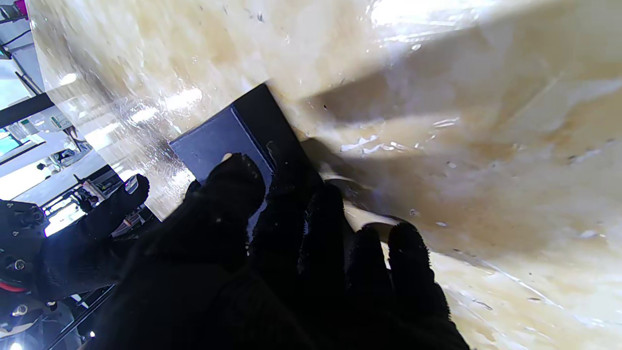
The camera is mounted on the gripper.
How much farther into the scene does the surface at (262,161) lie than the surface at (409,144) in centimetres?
2.6 cm

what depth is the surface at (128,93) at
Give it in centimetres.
28.7 cm

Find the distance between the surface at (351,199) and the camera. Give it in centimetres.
16.4 cm

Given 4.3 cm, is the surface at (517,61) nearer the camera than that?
No

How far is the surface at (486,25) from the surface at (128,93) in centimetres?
32.9 cm

